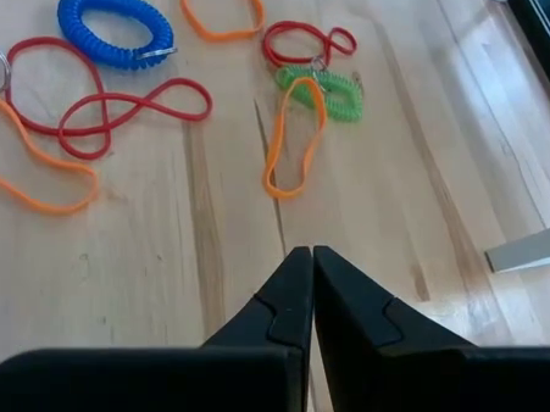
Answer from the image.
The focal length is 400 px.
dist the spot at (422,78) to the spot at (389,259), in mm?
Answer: 168 millimetres
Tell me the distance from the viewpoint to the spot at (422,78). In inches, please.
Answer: 12.3 inches
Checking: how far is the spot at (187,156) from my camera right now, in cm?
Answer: 19.5 centimetres
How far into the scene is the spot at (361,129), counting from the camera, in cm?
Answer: 25.8 centimetres
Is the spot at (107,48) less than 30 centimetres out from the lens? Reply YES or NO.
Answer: YES
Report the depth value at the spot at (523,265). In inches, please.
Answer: 9.2 inches
